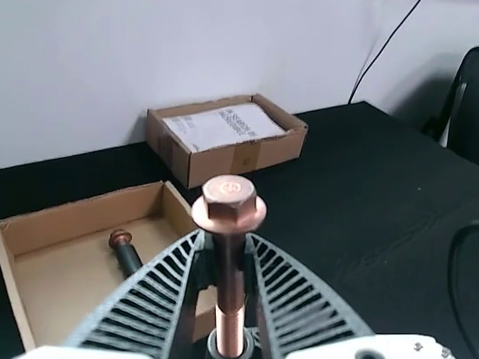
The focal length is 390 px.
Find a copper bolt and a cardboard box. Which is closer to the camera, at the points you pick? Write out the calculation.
Copper bolt: pixel (229, 210), depth ≈ 10.0 cm
Cardboard box: pixel (192, 168), depth ≈ 41.5 cm
Comparison: 10.0 < 41.5
Closer: copper bolt
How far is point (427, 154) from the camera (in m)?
0.63
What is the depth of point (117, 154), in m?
0.47
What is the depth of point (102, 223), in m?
0.35
